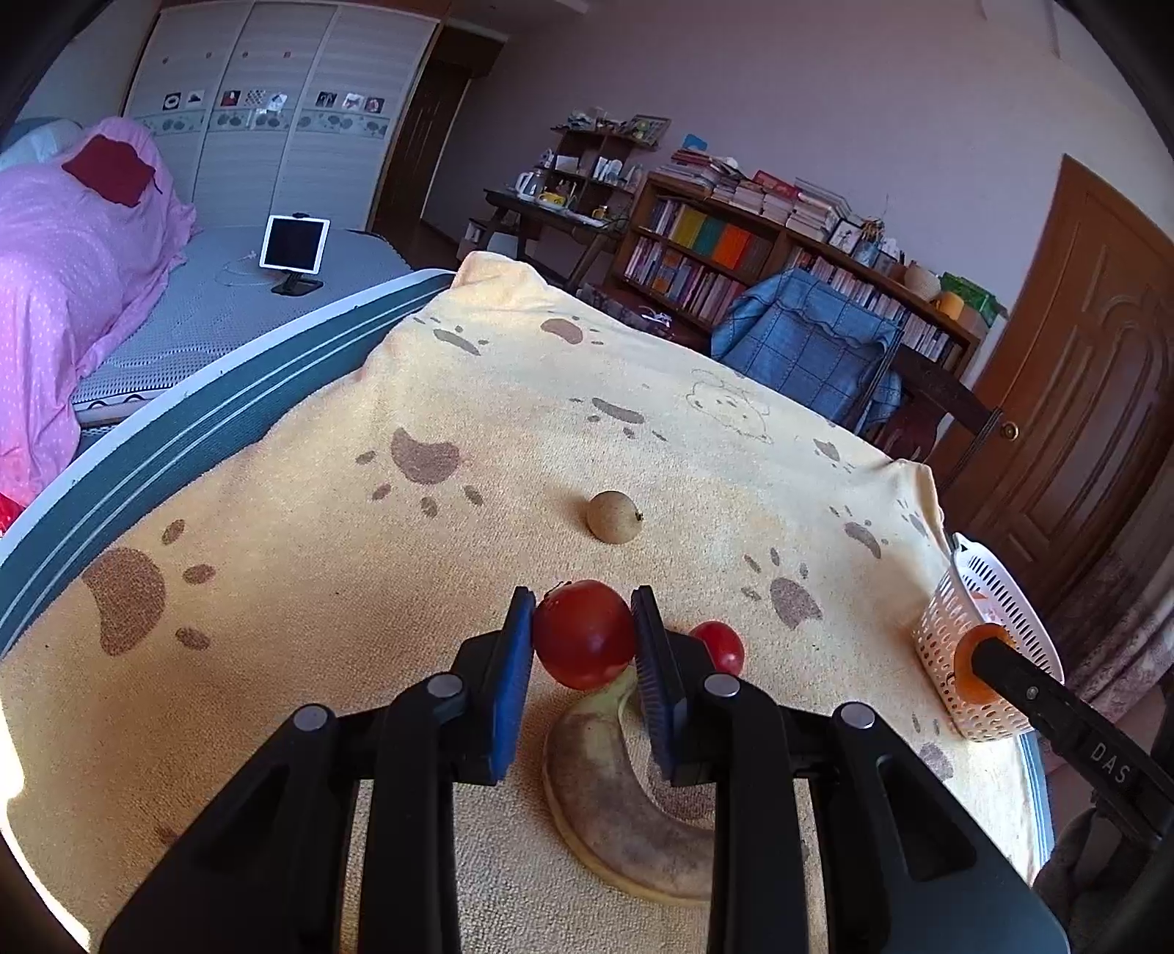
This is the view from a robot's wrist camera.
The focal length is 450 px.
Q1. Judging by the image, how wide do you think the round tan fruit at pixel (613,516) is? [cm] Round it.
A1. 3 cm

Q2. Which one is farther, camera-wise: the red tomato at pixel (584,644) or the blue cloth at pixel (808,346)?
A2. The blue cloth

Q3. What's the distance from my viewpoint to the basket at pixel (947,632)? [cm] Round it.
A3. 22 cm

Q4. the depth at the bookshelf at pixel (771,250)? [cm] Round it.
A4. 145 cm

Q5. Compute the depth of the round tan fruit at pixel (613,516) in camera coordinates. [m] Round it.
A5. 0.22 m

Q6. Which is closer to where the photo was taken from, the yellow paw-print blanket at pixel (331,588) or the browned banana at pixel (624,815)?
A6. The browned banana

